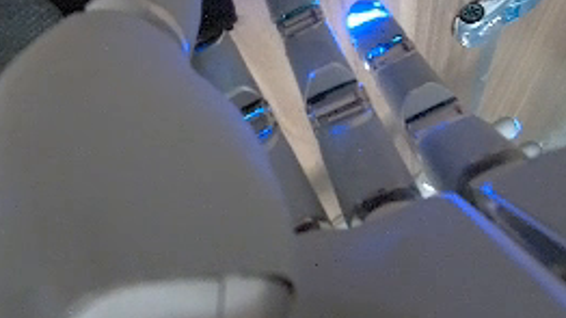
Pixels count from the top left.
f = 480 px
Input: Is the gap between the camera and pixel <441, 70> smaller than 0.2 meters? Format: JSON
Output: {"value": false}
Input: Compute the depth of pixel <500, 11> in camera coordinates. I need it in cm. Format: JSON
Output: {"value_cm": 36.1}
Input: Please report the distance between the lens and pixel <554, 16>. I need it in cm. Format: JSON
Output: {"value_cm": 47.5}
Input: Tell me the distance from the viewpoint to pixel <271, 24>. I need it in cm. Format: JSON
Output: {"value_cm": 24.8}
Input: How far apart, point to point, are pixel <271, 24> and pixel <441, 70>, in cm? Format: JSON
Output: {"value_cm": 21.8}
